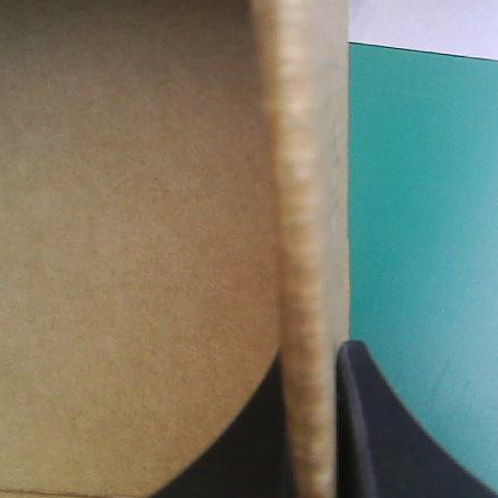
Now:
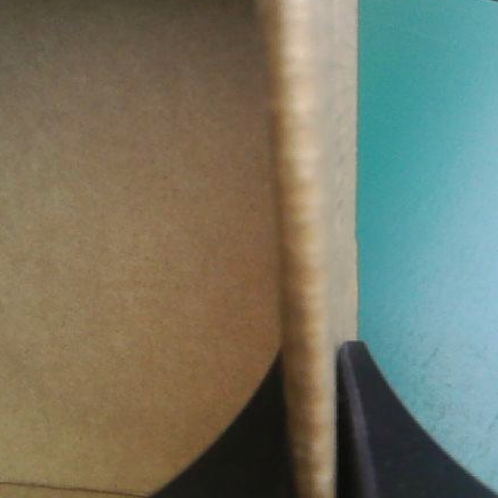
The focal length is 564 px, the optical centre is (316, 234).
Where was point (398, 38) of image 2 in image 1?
[350, 94]
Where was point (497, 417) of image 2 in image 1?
[432, 379]
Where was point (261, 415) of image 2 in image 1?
on the gripper
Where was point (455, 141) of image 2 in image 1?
[395, 169]
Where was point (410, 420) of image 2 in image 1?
on the gripper
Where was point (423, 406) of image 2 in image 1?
hidden
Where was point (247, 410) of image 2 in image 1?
on the gripper
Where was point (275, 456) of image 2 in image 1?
on the gripper
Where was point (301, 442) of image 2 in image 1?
on the gripper
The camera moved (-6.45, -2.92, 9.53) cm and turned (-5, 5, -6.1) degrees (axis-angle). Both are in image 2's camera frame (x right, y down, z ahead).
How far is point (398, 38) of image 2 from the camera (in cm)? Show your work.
Same point in image 1: (350, 94)
Lens distortion: small
Without the rotation = (350, 94) rotated by (5, -5, 6.1) degrees = (319, 43)
Disparity in x = 319 - 398 = -79 px
Pixels from centre = 319 - 316 = 3 px
Depth = (focal length × move right - pixels from centre × move ahead) / disparity = (564 × (-6.45) - 3 × 9.53) / (-79) = (-3637.8 - 28.59) / (-79) = -3666.39 / (-79) = 46.4 cm
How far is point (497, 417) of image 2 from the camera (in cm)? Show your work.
Same point in image 1: (432, 379)
Lens distortion: small
Without the rotation = (432, 379) rotated by (5, -5, 6.1) degrees = (367, 335)
Disparity in x = 367 - 497 = -130 px
Pixels from centre = 367 - 316 = 51 px
Depth = (focal length × move right - pixels from centre × move ahead) / disparity = (564 × (-6.45) - 51 × 9.53) / (-130) = (-3637.8 - 486.03) / (-130) = -4123.83 / (-130) = 31.7 cm
